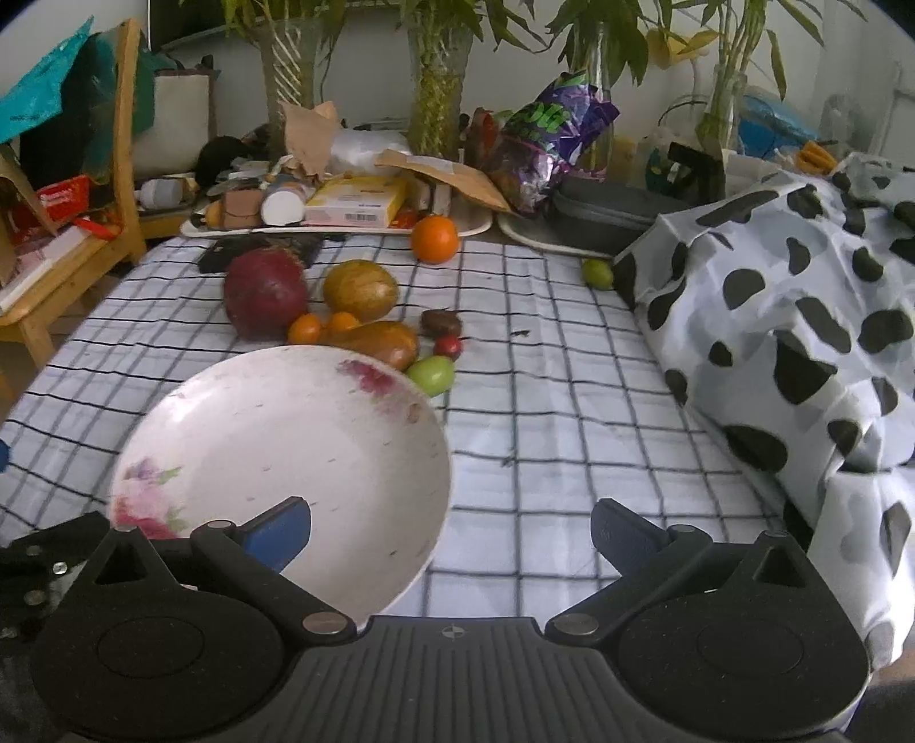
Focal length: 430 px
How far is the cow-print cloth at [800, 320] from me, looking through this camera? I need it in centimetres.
I'd say 27.4 centimetres.

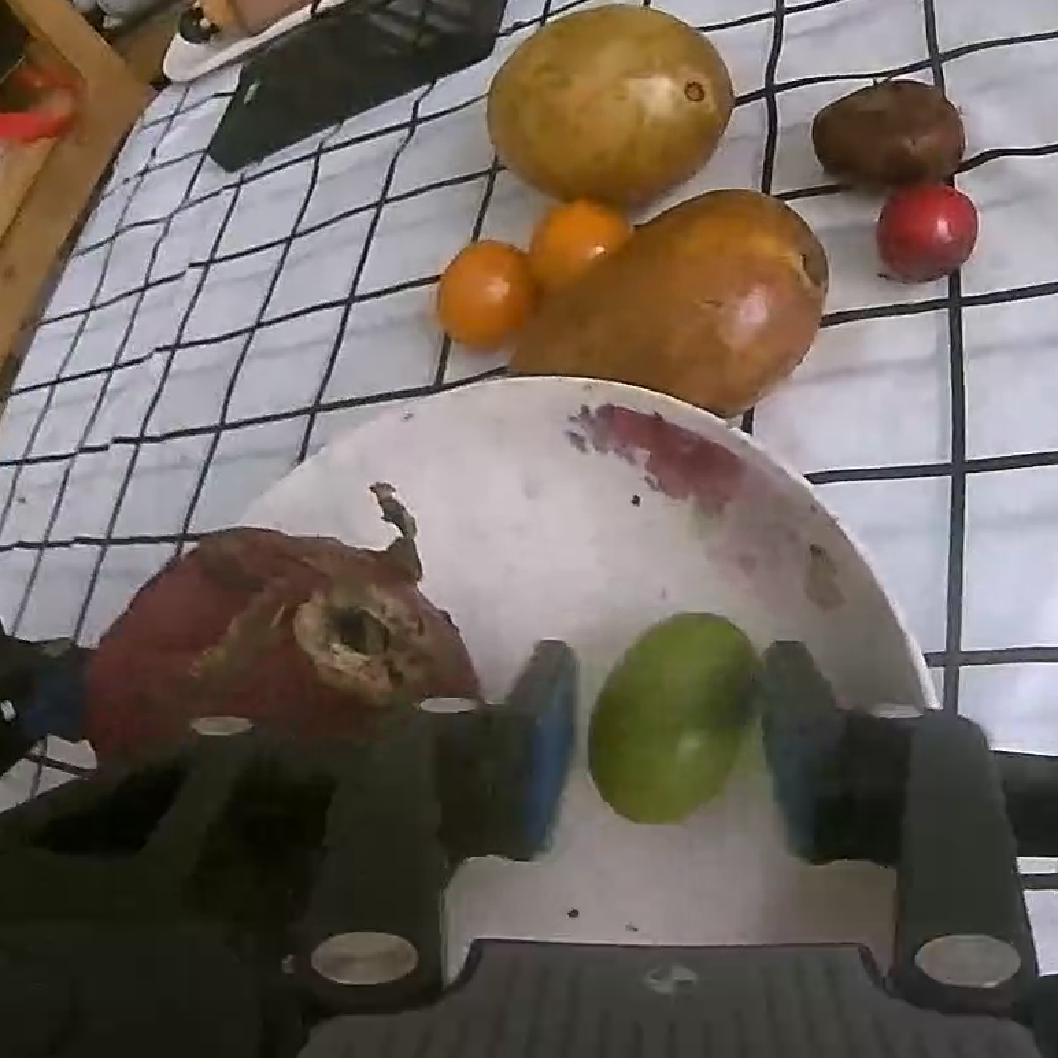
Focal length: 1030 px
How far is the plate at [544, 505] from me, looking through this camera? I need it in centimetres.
I'd say 21.7 centimetres.

